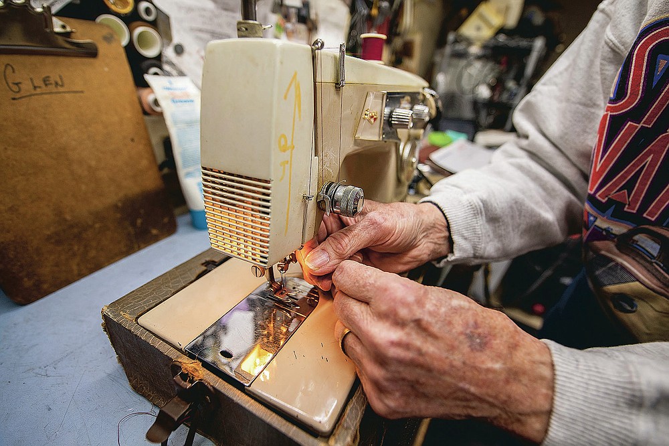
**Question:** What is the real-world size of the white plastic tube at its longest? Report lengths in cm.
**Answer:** Lengthwise, the white plastic tube comes in at around 17.9 centimeters.

